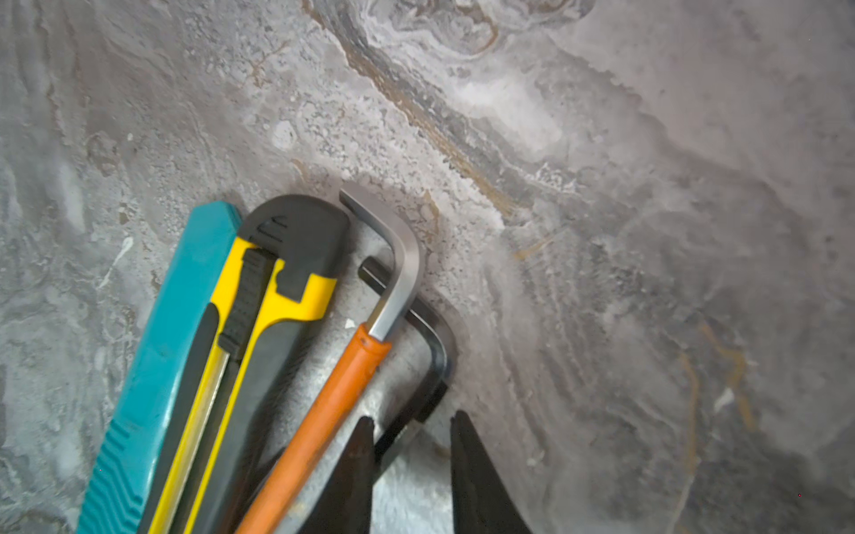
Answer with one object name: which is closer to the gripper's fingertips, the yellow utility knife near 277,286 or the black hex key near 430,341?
The black hex key.

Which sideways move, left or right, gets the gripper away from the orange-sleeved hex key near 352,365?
Right.

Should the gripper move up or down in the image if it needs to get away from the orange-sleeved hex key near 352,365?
Down.

